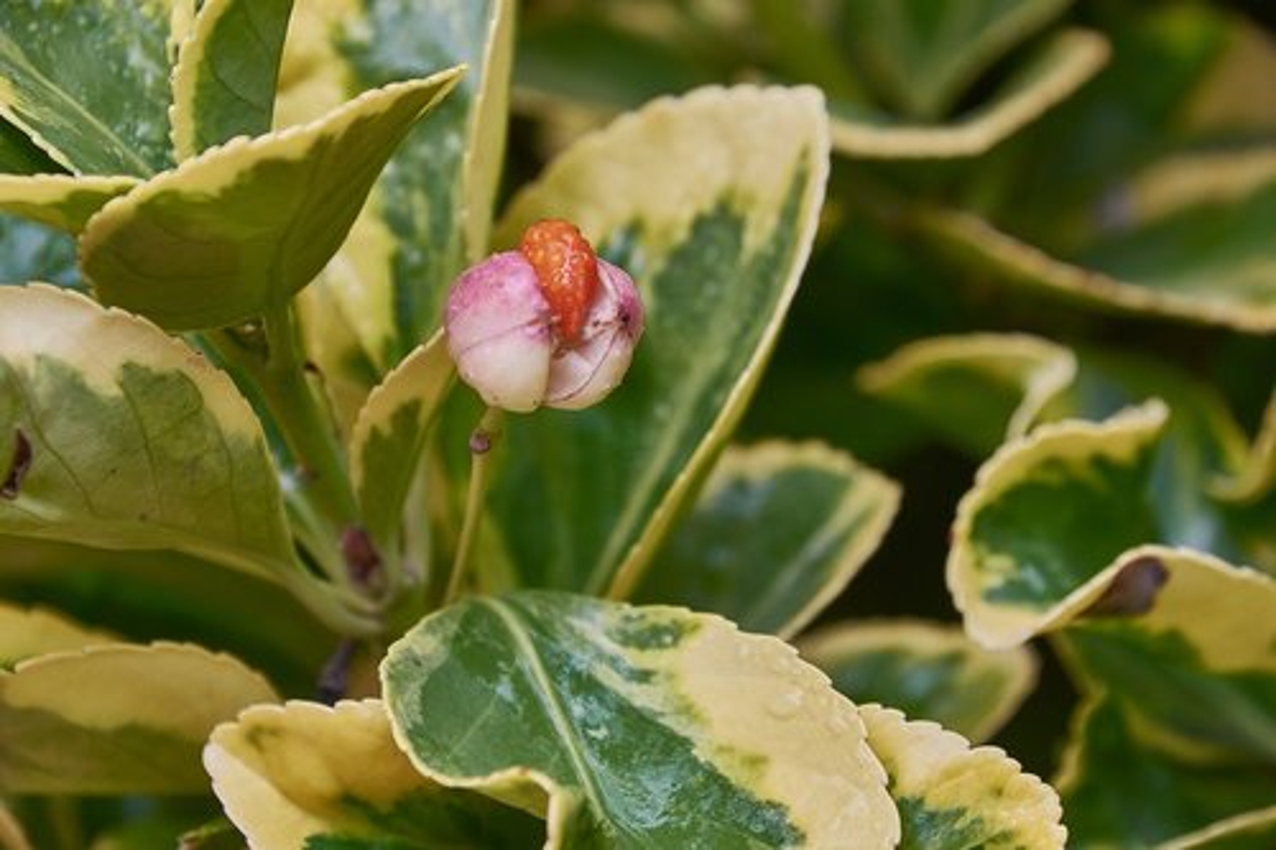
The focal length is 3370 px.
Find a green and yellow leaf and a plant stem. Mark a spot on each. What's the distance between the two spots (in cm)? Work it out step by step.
Green and yellow leaf: pixel (700, 322), depth ≈ 19.1 cm
Plant stem: pixel (473, 499), depth ≈ 17.3 cm
Offset across the image ≈ 1.5 cm
Depth offset = 19.1 − 17.3 = 1.8 cm
Total distance = √(offset across the image² + depth offset²) = √(1.5² + 1.8²) = 2.3 cm
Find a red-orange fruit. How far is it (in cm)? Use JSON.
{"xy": [562, 274], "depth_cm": 15.7}
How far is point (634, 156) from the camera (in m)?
0.197
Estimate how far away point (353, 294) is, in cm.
18.8
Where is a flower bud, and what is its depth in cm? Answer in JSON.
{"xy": [544, 322], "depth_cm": 15.7}
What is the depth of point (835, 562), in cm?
20.3
